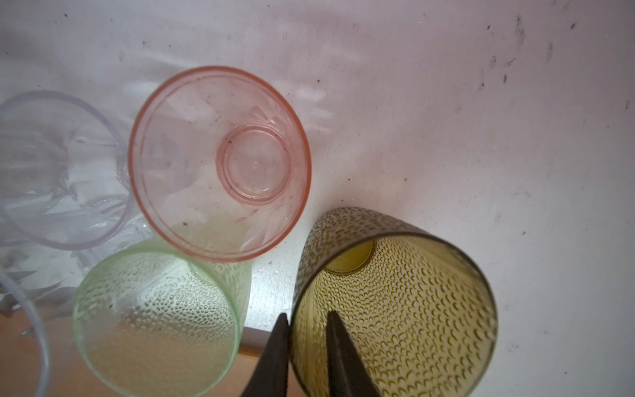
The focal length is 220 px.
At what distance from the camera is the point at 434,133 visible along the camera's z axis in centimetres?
16.5

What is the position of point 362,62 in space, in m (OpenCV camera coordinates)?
(0.041, -0.089, 0.156)

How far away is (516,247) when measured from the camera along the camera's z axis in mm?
180

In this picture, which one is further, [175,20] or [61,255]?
[61,255]

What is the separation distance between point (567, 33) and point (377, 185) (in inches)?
6.40

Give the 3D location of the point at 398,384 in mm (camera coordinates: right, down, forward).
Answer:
(40, 74, 94)

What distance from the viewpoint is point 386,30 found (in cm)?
15.3

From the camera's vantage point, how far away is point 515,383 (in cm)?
20.1

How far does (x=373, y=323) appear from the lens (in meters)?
0.123

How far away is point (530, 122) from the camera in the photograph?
16.5cm

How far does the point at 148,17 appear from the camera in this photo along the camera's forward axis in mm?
149

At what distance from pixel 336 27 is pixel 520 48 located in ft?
0.430

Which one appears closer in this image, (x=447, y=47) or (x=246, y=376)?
(x=447, y=47)

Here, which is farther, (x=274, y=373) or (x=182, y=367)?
(x=182, y=367)

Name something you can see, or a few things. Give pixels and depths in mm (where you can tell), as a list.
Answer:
- olive-brown dimpled see-through tumbler (395, 302)
- white bench (481, 103): 162 mm

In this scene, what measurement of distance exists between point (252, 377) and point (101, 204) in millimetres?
179

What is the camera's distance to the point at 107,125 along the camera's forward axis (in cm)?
15.9

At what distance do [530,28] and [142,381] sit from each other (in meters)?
0.310
